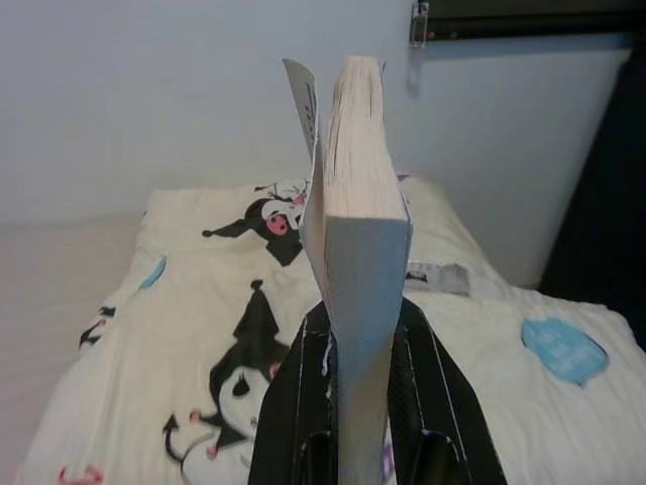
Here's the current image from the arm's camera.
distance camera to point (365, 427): 3.7 in
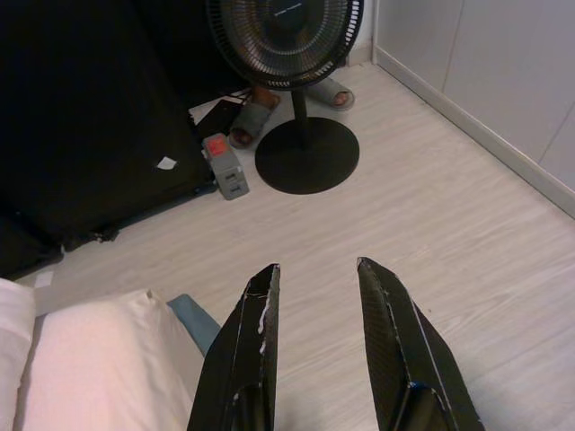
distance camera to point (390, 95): 49.4 in
